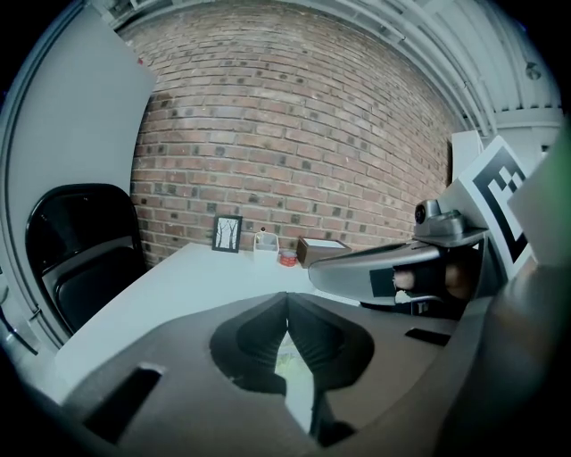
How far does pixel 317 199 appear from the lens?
1.895ft

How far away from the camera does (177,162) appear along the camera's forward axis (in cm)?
44.6

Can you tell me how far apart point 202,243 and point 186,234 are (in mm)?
81

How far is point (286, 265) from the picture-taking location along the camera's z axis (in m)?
0.500

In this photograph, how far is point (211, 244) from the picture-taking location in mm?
547

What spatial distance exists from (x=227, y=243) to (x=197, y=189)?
10.08 inches

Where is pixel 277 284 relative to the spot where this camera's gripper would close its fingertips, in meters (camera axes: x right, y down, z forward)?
(-0.031, 0.119, 0.274)

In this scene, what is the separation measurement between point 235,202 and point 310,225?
1.100 feet

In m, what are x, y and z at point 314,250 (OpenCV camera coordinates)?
(0.106, 0.087, 0.487)

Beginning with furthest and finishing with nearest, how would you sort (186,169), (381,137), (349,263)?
(381,137) → (186,169) → (349,263)

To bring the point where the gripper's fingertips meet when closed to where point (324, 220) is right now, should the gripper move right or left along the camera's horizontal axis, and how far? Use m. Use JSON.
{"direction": "right", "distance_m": 0.169}

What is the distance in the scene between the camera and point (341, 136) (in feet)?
1.724

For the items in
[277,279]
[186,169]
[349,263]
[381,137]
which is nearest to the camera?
[349,263]

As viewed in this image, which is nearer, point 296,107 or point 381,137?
point 296,107

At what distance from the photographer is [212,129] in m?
0.442

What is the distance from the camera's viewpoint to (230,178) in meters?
0.503

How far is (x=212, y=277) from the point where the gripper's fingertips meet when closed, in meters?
0.341

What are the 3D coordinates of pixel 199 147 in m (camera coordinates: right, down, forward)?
(-0.354, -0.325, 0.450)

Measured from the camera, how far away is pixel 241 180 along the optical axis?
1.680 ft

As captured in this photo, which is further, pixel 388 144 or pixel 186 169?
pixel 388 144

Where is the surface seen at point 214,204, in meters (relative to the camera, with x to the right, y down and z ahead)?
(-0.294, -0.091, 0.515)

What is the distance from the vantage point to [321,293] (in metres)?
0.368

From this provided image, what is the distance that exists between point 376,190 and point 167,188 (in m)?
0.996

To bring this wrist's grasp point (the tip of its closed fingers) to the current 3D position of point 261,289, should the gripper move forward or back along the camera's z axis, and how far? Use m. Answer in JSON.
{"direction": "forward", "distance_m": 0.237}

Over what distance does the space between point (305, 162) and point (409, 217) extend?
2.524ft

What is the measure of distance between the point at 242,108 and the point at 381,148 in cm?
70.4
